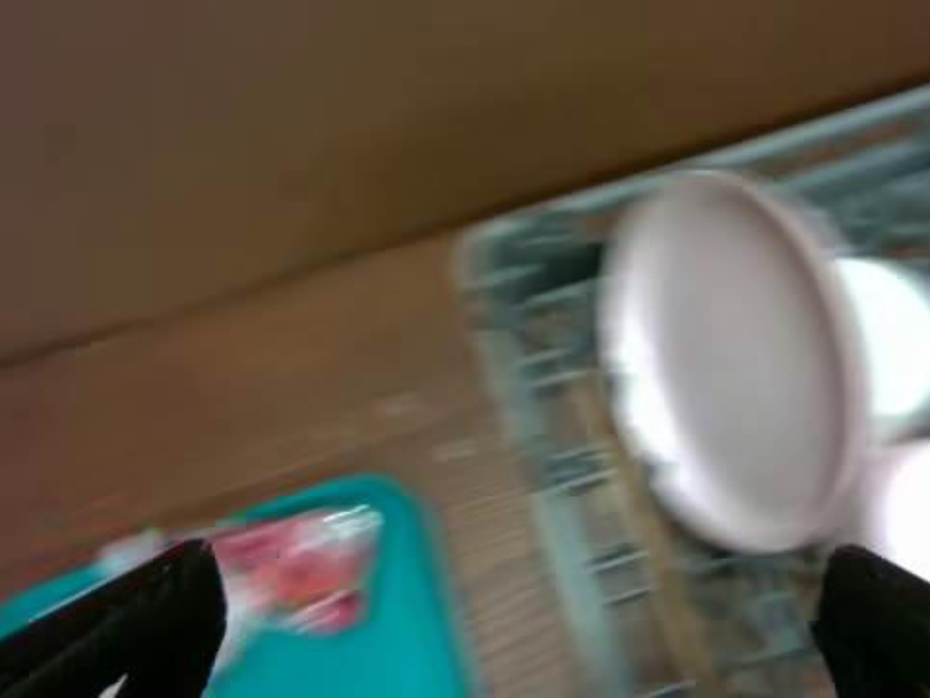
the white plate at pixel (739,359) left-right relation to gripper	right
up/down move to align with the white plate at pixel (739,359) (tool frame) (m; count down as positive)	0.06
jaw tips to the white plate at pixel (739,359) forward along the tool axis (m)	0.21
